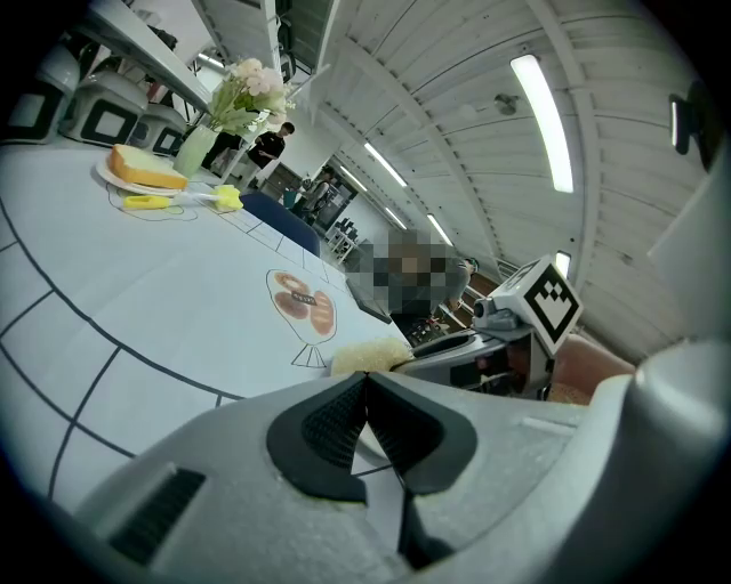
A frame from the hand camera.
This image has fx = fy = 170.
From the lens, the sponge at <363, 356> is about 162 millimetres away.
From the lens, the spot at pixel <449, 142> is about 1919 millimetres away.
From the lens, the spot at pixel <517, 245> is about 2631 millimetres away.
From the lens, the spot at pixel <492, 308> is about 162 millimetres away.
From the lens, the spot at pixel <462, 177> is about 2291 millimetres away.
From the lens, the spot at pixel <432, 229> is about 4391 millimetres away.
